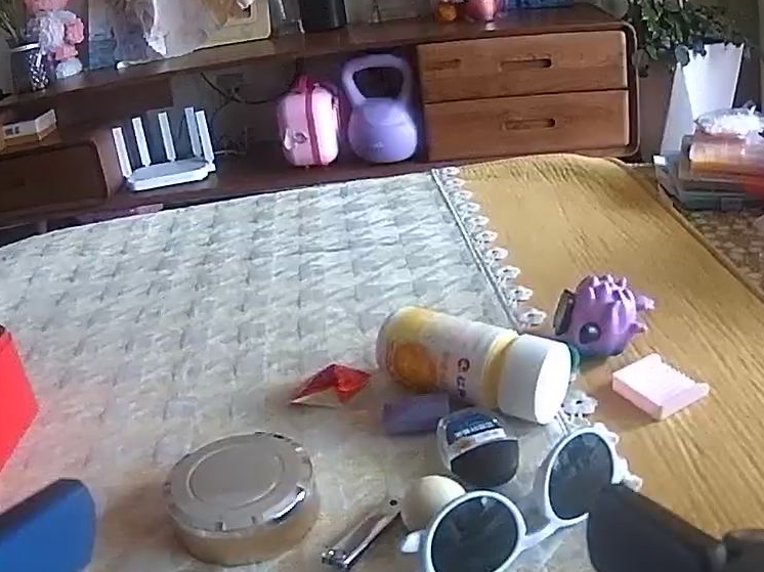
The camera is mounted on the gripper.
The bottle at (506, 371) measures 0.043 m across.
In camera coordinates, the bottle at (506, 371) has a depth of 0.394 m.
The physical length of the bottle at (506, 371) comes to roughly 0.113 m.
The 3D distance between the bottle at (506, 371) and the purple toy at (597, 316) comes to 0.081 m.
